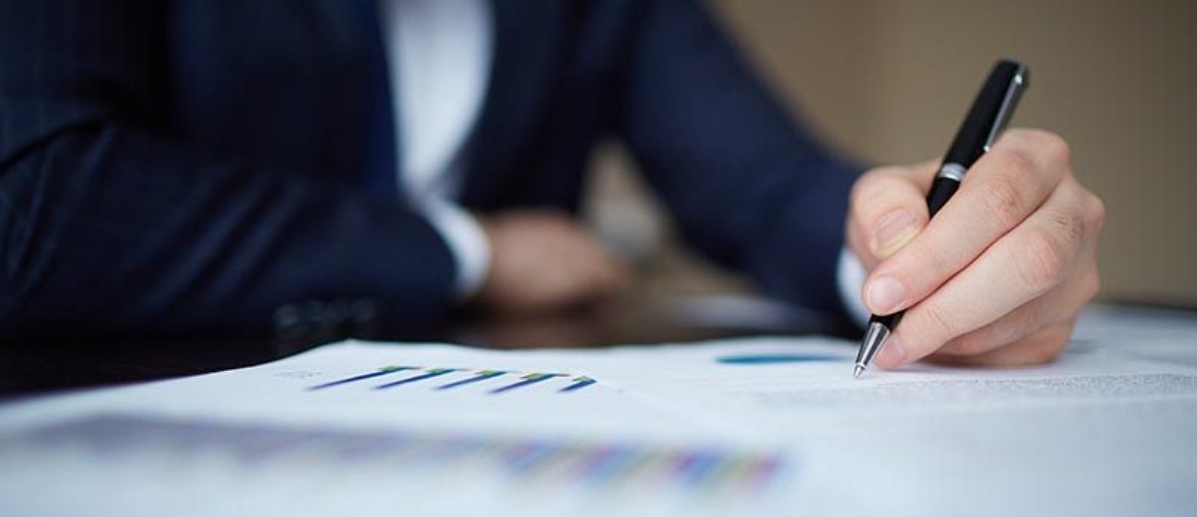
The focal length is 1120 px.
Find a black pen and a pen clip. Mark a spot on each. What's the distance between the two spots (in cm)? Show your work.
Black pen: at (956, 169), depth: about 39.9 cm
Pen clip: at (1008, 104), depth: about 41.8 cm
Offset in the image plane: about 3.6 cm
Depth offset = 41.8 - 39.9 = 1.9 cm
Straight-line distance = sqrt(offset in the image plane^2 + depth offset^2) = sqrt(3.6^2 + 1.9^2) = 4.1 cm
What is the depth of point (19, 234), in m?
0.448
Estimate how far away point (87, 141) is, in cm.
47.5
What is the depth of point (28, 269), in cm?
44.5
